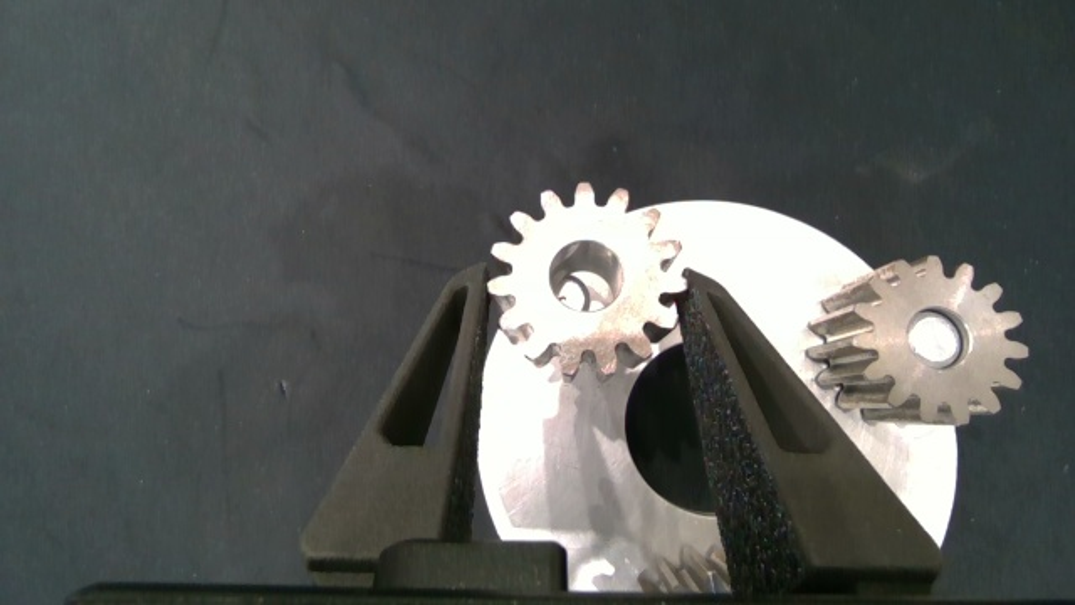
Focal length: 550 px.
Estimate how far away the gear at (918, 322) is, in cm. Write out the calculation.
True size ~ 3.9 cm
Edges: (913, 420), (922, 259)
Apparent size = sqrt((922 - 913)**2 + (420 - 259)**2) = 161 px
Distance from the camera = focal length * true size / apparent size = 550 * 3.9 / 161 = 13.3 cm
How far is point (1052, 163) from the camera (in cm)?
17.8
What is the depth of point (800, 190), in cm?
17.9
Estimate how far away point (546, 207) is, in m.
0.113
